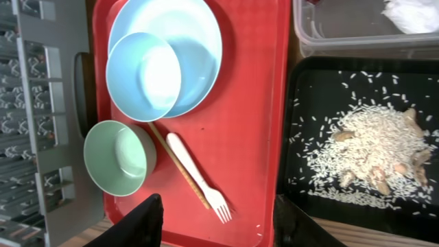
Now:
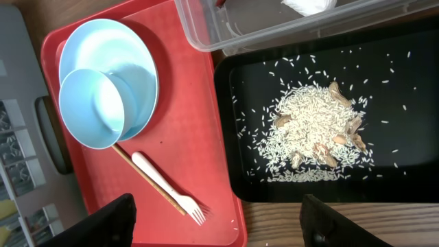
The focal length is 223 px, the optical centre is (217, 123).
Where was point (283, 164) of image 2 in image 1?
[330, 180]
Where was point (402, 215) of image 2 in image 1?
out of view
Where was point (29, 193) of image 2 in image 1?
[50, 150]
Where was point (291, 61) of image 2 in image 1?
[369, 77]
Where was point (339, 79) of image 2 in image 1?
[418, 106]
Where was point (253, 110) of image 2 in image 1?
[313, 118]
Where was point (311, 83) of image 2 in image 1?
[385, 104]
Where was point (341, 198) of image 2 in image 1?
[389, 229]
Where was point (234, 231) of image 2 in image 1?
[257, 237]
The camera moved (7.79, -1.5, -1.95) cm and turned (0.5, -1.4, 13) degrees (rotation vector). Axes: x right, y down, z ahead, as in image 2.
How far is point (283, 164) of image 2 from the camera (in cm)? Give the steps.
In image 1: (330, 180)
Lens distortion: small
Without the rotation = (330, 180) rotated by (-0.5, 1.4, -13) degrees = (347, 155)
Shift in x = 347 - 283 = 64 px
Pixels from centre = 347 - 217 = 130 px
Depth = (focal length * move right - pixels from centre * move ahead) / shift = (223 * 7.79 - 130 * (-1.95)) / 64 = (1737.17 - (-253.5)) / 64 = 1990.67 / 64 = 31.1 cm
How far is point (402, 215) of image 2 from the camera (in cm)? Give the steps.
In image 1: out of view, so can't triangulate
Estimated depth: about 27.4 cm
